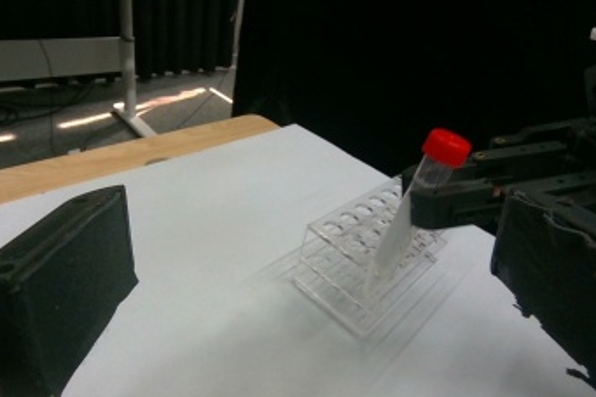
1. Check whether the width of the red cap at 446,147 is under 1.6 in. (Y/N)
Y
